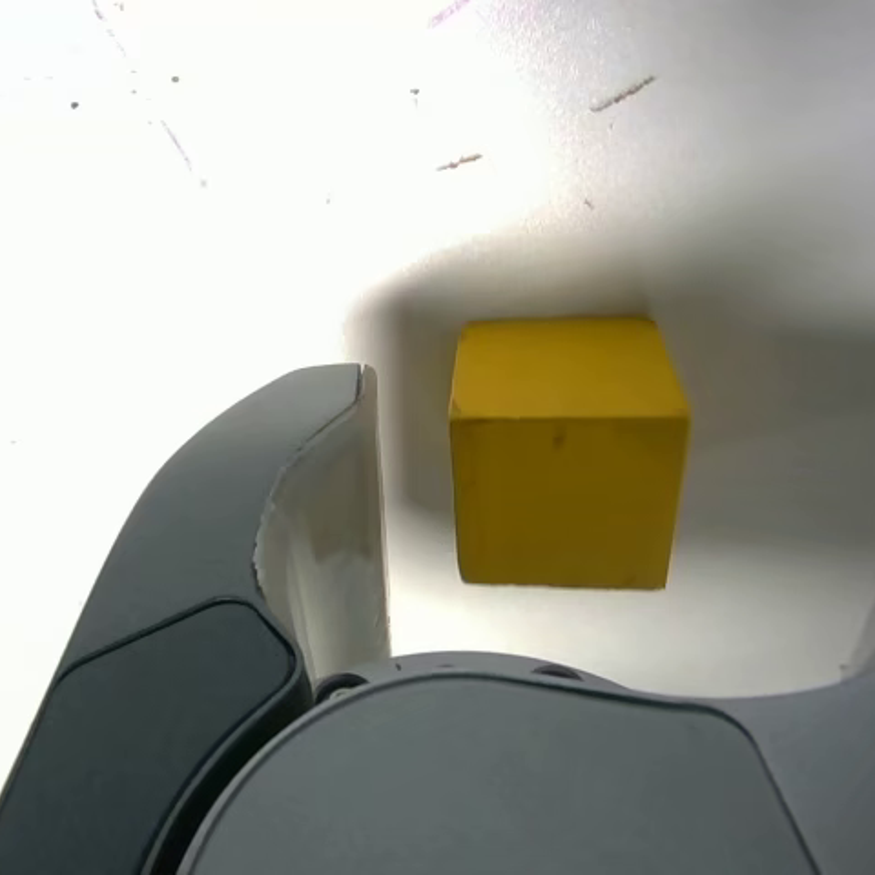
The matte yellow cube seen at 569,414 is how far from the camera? Depth: 4.8 in.
